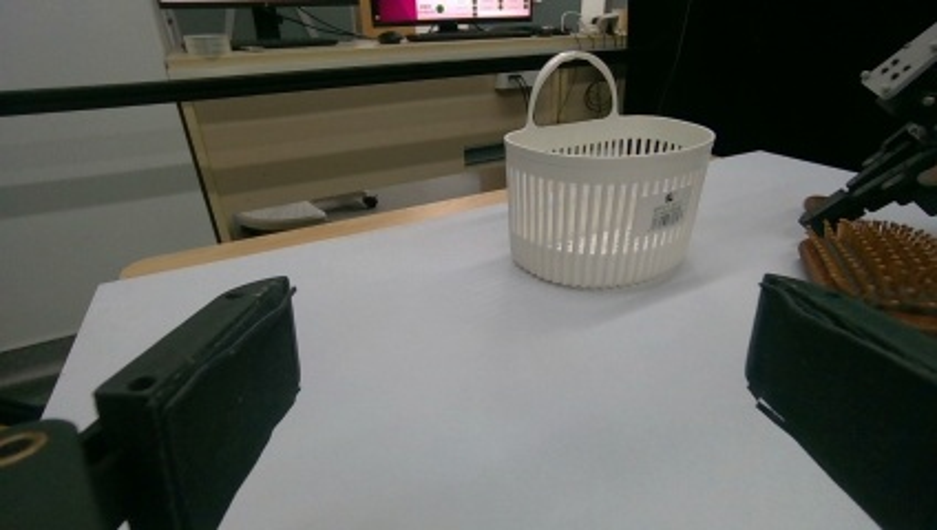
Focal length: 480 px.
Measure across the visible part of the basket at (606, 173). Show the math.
Physical size ≈ 14.1 cm
Edges: (506, 151), (697, 199)
Size in pixels = √((697 − 506)² + (199 − 151)²) = 197 px
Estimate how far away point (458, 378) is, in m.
0.272
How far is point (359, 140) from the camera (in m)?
1.471
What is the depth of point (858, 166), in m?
1.267
